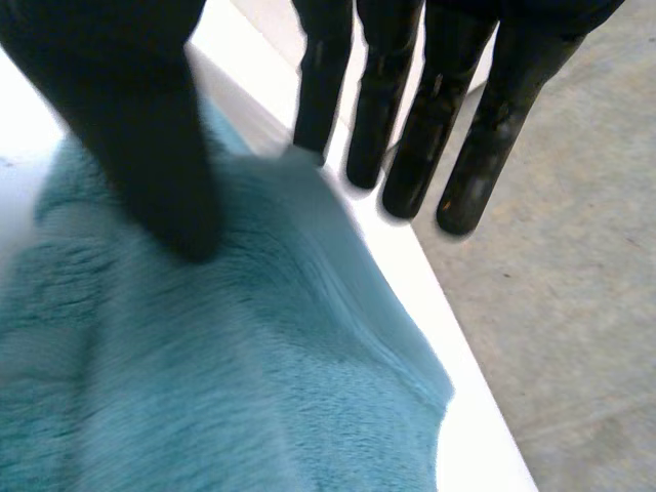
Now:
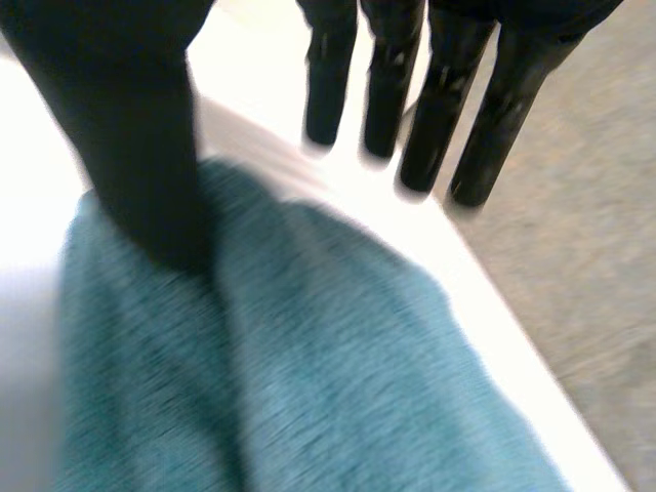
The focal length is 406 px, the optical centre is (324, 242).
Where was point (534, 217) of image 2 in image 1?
[514, 269]
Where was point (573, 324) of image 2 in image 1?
[541, 386]
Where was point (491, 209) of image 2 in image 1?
[471, 253]
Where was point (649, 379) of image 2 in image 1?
[613, 457]
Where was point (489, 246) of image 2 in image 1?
[464, 291]
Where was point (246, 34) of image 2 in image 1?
[249, 27]
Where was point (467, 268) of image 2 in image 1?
[440, 310]
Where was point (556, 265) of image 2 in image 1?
[530, 322]
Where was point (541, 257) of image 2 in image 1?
[516, 311]
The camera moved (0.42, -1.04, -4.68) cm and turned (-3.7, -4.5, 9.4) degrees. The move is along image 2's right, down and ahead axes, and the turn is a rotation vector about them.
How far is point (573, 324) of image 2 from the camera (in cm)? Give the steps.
Match in image 1: (541, 386)
Lens distortion: small
With the camera's turn undone = (541, 386) rotated by (3.7, 4.5, -9.4) degrees = (599, 323)
Shift in x = 599 - 573 = 26 px
Pixels from centre = 599 - 324 = 275 px
Depth = (focal length · move right - pixels from centre · move ahead) / shift = (406 · 0.42 - 275 · (-4.68)) / 26 = (170.52 - (-1287)) / 26 = 1457.52 / 26 = 56.1 cm
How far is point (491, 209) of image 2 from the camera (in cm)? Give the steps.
Match in image 1: (471, 253)
Lens distortion: small
With the camera's turn undone = (471, 253) rotated by (3.7, 4.5, -9.4) degrees = (506, 199)
Shift in x = 506 - 491 = 15 px
Pixels from centre = 506 - 324 = 182 px
Depth = (focal length · move right - pixels from centre · move ahead) / shift = (406 · 0.42 - 182 · (-4.68)) / 15 = (170.52 - (-851.76)) / 15 = 1022.28 / 15 = 68.2 cm
